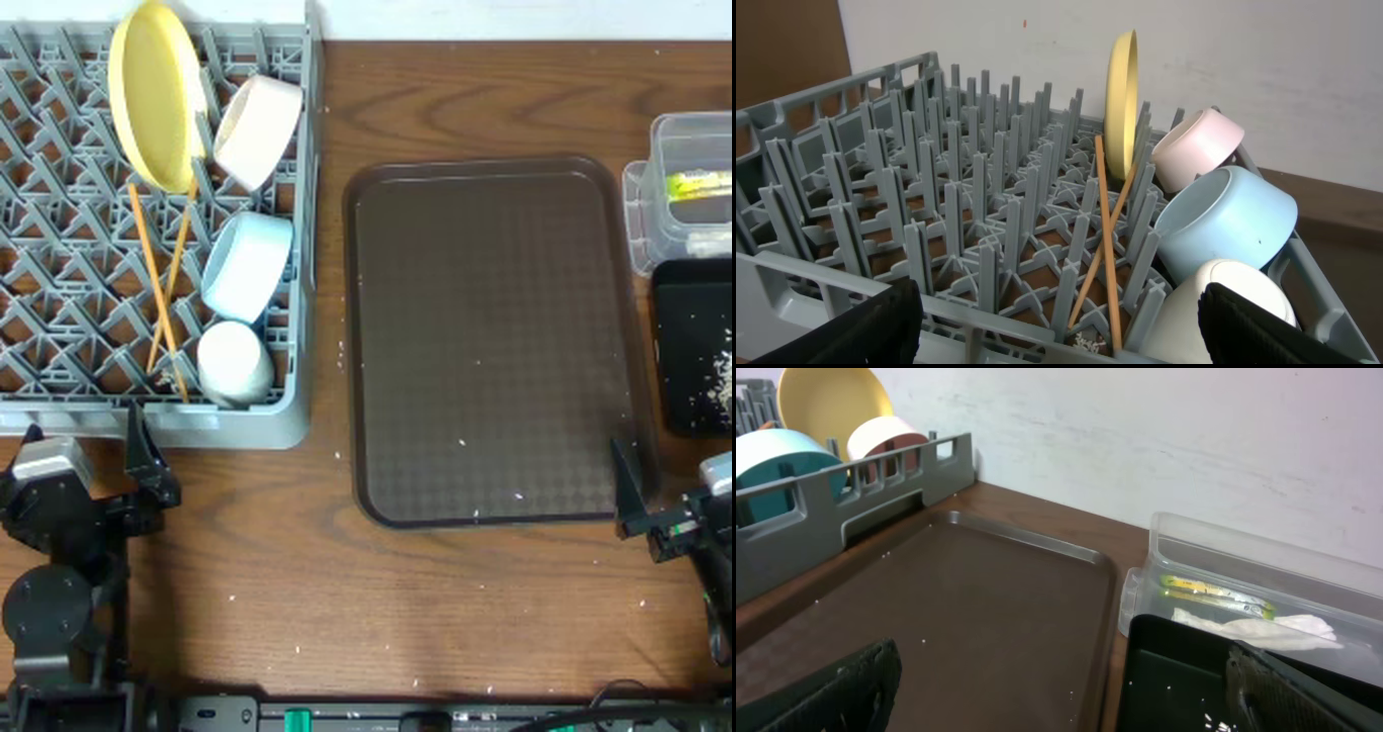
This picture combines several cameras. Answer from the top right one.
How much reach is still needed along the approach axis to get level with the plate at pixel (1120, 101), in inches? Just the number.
10.4
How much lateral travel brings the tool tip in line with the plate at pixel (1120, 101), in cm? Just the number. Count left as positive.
-5.9
